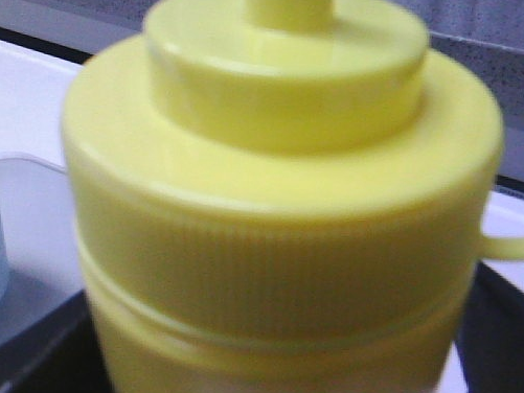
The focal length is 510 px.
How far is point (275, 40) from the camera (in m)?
0.061
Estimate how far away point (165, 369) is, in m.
0.066
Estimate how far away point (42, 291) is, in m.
0.204
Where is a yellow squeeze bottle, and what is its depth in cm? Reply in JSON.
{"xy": [283, 162], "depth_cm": 5.7}
